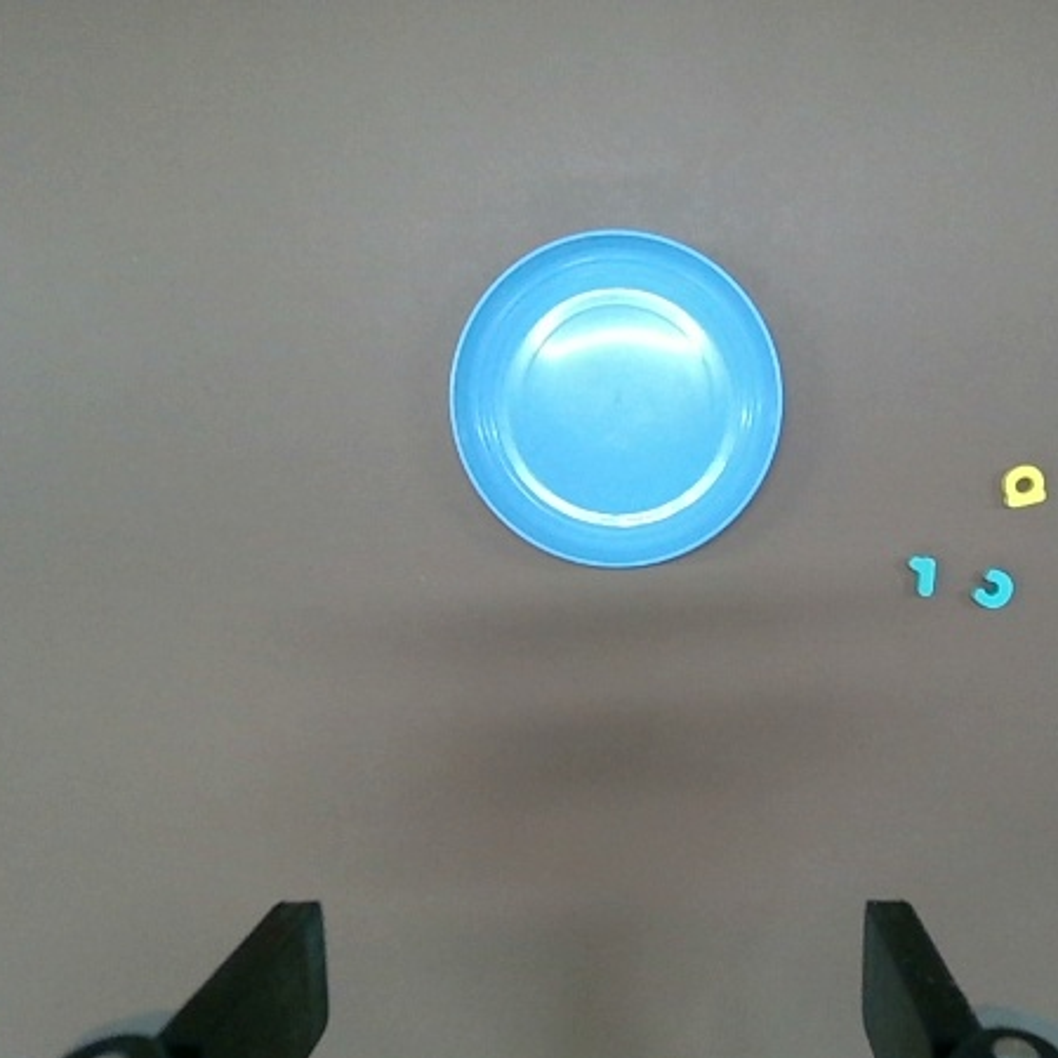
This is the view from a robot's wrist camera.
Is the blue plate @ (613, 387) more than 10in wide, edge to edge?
no

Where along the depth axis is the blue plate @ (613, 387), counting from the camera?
55.9cm

